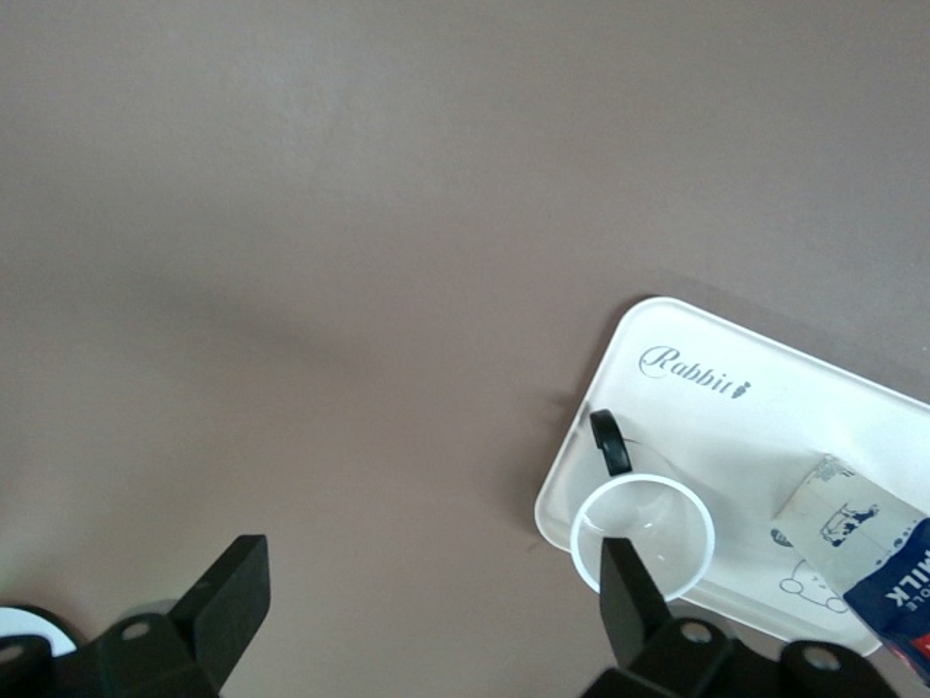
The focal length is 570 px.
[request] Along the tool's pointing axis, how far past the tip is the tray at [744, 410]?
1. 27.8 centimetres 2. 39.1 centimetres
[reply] 1. 27.8 centimetres
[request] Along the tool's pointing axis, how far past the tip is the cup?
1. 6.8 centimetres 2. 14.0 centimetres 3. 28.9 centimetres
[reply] 3. 28.9 centimetres
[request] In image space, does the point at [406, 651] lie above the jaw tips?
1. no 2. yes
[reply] 1. no
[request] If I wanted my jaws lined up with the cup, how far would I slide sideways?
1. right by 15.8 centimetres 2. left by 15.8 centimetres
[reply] 1. right by 15.8 centimetres
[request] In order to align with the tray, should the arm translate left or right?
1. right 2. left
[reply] 1. right
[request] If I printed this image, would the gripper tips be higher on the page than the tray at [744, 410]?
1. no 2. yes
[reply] 1. no
